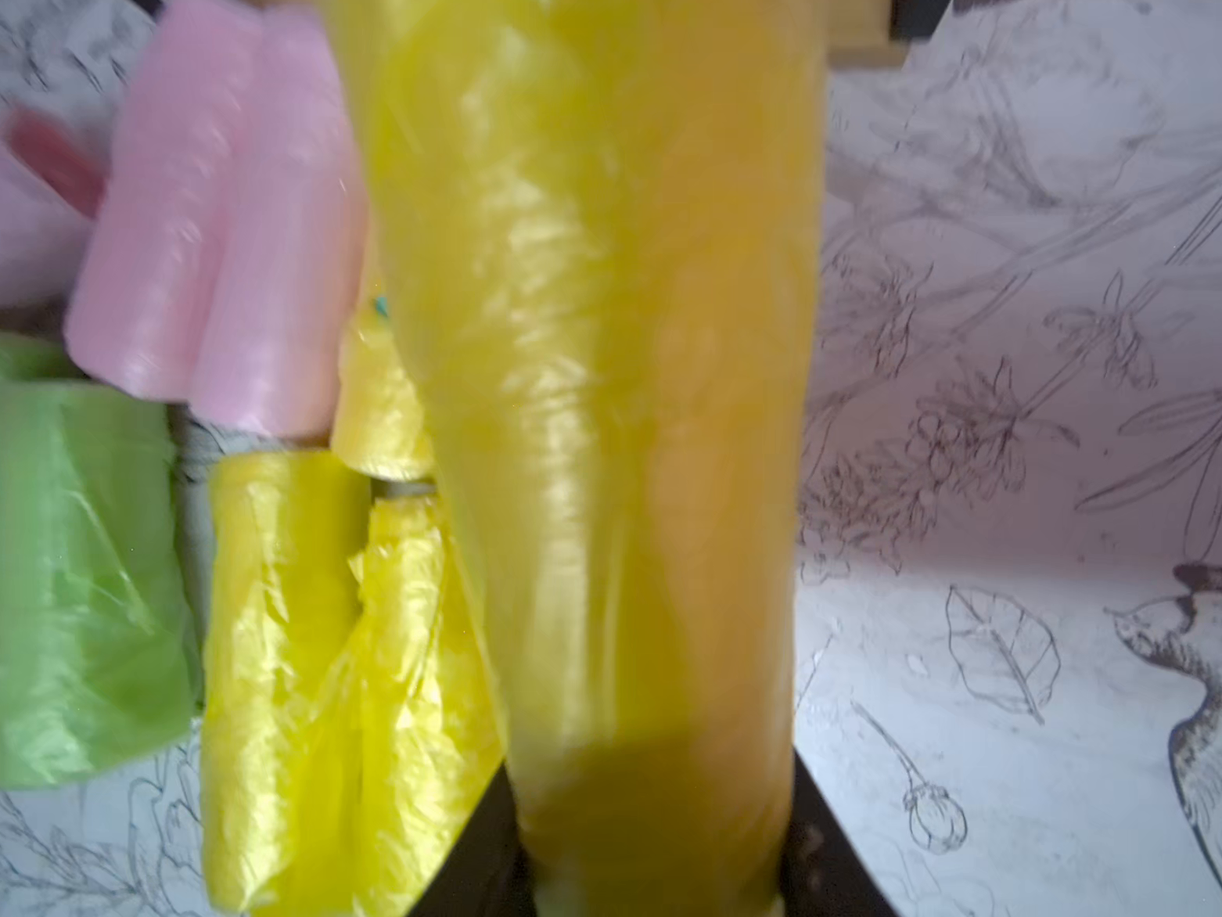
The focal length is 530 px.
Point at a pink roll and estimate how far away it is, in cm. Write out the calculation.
Pixel: (143, 296)
Edge pixels: (112, 177), (224, 205)
Size in the image = √((224 − 112)² + (205 − 177)²) = 115 px
Real size ≈ 4.1 cm
Depth = focal length × real size ÷ size in the image = 530 × 4.1 ÷ 115 = 18.9 cm
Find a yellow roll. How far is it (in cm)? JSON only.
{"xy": [289, 504], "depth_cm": 17.9}
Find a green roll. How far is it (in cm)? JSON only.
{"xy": [86, 628], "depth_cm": 18.7}
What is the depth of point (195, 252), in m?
0.20
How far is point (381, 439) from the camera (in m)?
0.18
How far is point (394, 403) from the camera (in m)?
0.17
